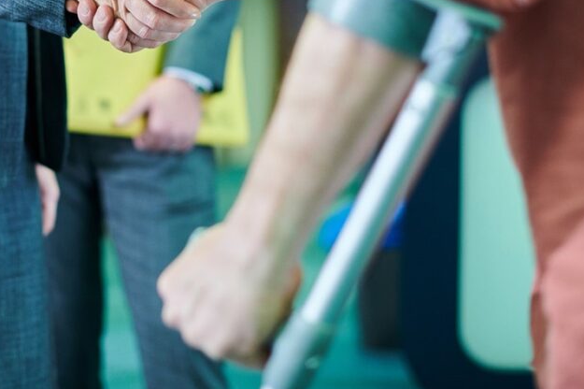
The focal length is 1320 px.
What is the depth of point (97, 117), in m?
1.709
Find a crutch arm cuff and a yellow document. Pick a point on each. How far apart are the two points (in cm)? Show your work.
Crutch arm cuff: pixel (389, 8), depth ≈ 80.6 cm
Yellow document: pixel (131, 78), depth ≈ 174.9 cm
Offset across the image ≈ 19.7 cm
Depth offset = 174.9 - 80.6 = 94.3 cm
Straight-line distance = sqrt(offset across the image^2 + depth offset^2) = sqrt(19.7^2 + 94.3^2) = 96.3 cm
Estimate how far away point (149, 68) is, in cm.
176.6
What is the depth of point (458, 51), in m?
0.808
